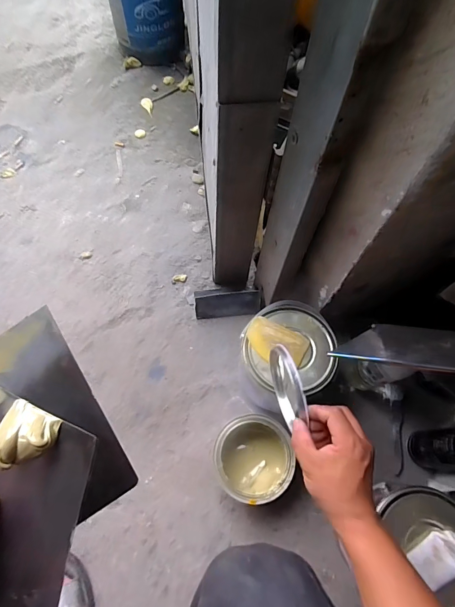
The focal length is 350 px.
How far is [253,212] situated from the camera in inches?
23.36

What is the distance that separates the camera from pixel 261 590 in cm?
33.9

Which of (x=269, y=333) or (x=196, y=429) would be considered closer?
(x=269, y=333)

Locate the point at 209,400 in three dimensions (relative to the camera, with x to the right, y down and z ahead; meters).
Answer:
(-0.036, 0.195, 0.706)

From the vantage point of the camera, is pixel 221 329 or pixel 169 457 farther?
pixel 221 329

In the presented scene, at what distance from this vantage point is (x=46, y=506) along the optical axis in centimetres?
19.6

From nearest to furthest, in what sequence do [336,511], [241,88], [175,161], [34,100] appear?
[336,511]
[241,88]
[175,161]
[34,100]

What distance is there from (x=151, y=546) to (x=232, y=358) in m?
0.362

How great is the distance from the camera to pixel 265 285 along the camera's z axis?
72.9 cm

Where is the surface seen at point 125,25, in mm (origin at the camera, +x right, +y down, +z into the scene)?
(-379, -1030, 1304)

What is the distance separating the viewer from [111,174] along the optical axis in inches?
42.91

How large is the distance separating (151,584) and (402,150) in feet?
2.372

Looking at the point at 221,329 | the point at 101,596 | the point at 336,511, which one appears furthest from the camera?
the point at 221,329

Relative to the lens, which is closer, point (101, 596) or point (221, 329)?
point (101, 596)

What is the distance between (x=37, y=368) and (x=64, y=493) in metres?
0.083

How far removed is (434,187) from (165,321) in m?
0.552

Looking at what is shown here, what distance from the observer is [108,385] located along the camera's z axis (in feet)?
2.335

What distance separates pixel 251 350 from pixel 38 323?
37.6 cm

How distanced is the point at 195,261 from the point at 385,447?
1.837 feet

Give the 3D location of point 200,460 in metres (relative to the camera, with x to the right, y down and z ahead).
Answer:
(-0.051, 0.297, 0.664)

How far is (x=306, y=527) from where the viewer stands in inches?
24.02

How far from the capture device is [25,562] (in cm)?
20.1

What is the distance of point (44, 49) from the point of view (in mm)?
1449
